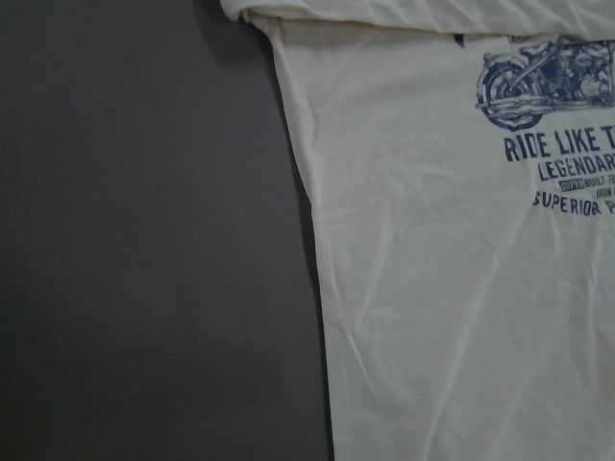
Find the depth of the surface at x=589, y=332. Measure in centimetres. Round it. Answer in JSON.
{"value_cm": 27}
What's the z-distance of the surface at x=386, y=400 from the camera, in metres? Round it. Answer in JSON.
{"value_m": 0.24}
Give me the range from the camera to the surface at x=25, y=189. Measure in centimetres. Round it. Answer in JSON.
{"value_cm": 23}
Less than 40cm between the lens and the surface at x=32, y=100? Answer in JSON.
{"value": true}
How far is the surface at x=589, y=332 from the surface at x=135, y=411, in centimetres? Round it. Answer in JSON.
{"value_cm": 26}
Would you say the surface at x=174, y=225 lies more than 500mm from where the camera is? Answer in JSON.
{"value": false}
